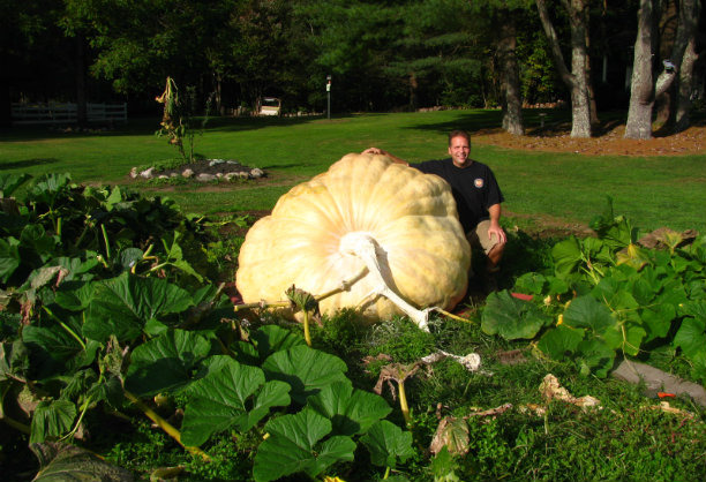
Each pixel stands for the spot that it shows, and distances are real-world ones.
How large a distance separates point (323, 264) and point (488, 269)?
1.45 metres

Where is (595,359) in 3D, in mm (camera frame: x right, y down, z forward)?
(1181, 575, 3092)

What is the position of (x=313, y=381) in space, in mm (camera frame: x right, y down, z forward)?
(-153, 539, 2443)

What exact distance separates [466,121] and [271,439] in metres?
25.7

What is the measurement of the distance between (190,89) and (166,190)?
269cm

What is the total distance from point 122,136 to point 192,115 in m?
13.6

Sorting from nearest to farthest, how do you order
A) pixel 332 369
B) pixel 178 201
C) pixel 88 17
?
pixel 332 369 < pixel 178 201 < pixel 88 17

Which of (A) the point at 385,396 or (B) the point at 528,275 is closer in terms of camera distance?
(A) the point at 385,396

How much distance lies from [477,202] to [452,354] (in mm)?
1811

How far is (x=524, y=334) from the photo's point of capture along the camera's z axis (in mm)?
3299

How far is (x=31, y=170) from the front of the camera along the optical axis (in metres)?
13.2

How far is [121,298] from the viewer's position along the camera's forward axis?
260 centimetres

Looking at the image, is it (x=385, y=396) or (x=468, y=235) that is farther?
(x=468, y=235)

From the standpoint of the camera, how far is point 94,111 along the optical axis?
3269 cm

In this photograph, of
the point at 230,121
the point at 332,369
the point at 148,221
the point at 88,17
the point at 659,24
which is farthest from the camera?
the point at 230,121

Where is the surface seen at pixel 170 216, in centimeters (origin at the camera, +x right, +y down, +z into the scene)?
(-148, -20, 516)

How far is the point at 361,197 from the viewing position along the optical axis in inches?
157

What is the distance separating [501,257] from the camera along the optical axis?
15.7 ft

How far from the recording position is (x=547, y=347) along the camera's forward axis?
10.3 feet

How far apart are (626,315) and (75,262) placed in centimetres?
271

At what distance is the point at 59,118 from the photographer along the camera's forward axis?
31781 mm

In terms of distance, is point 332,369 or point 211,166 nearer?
point 332,369

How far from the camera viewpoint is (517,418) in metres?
2.65
